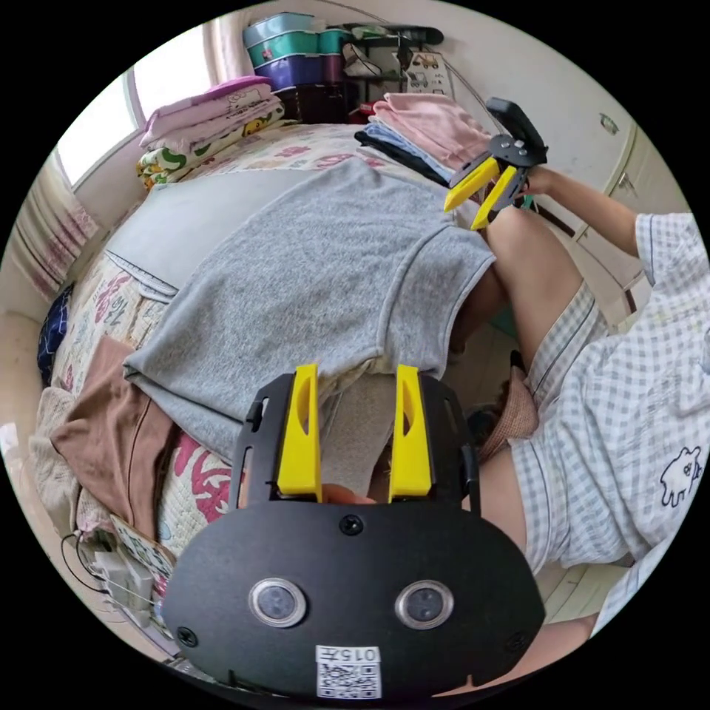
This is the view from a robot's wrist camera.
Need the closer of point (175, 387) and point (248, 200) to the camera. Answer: point (175, 387)
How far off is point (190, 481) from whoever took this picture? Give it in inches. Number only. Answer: 9.4
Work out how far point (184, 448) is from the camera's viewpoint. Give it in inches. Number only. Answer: 10.5
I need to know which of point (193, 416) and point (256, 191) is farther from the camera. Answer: point (256, 191)
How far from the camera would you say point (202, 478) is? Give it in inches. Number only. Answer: 9.5
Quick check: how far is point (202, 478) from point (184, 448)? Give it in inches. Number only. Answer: 2.8
